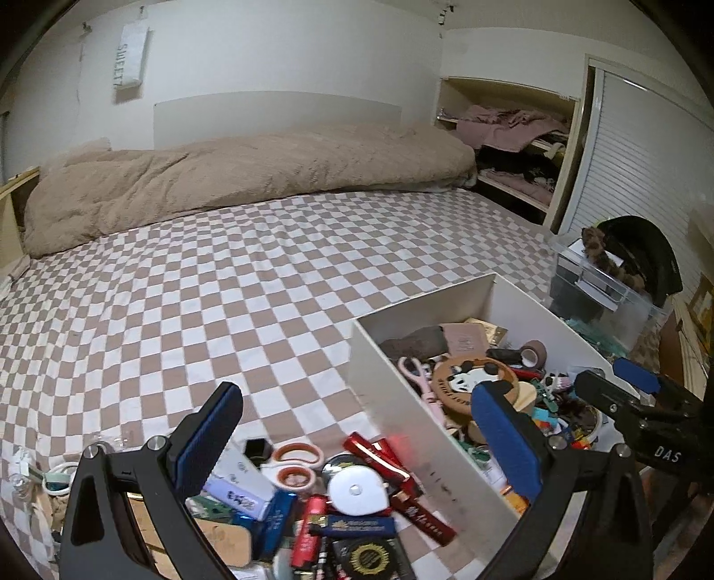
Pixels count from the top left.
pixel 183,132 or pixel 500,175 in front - Pixel 183,132.
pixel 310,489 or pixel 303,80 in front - Pixel 310,489.
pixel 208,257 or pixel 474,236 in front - Pixel 208,257.
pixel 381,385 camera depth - 256 mm.
